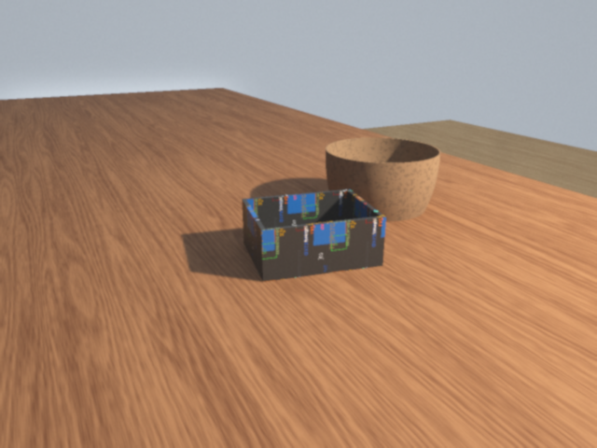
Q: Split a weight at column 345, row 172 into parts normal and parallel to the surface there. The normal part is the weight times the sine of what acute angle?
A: 2 degrees
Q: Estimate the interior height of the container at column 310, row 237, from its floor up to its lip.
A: 4.0 cm
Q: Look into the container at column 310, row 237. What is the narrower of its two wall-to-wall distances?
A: 7.3 cm
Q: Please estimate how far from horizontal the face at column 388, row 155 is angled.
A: 86 degrees
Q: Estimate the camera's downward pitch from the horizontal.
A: 21 degrees
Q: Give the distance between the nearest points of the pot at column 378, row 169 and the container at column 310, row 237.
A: 2.9 cm
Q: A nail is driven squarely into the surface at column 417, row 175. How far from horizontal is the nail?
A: 2 degrees
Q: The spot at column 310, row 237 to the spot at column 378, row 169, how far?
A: 13.5 cm
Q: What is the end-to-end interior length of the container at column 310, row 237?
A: 9.6 cm
